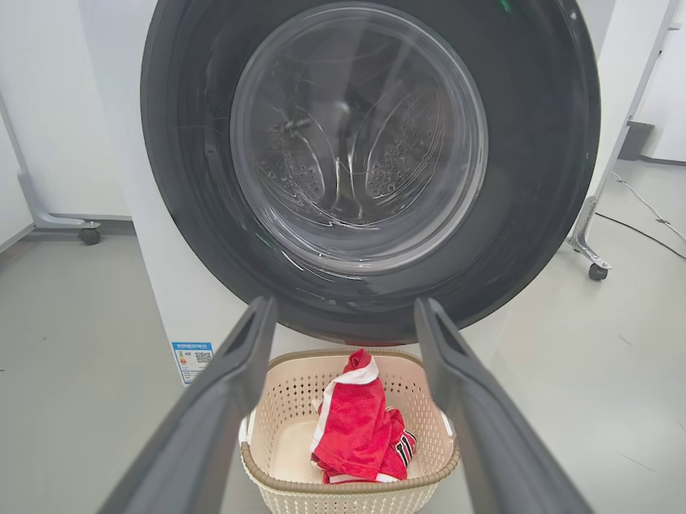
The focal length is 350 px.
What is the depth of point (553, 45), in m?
0.29
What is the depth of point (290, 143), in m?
0.45
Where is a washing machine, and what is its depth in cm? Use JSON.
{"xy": [356, 138], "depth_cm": 45.1}
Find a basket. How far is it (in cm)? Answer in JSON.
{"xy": [276, 427], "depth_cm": 59.0}
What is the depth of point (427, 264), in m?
0.46
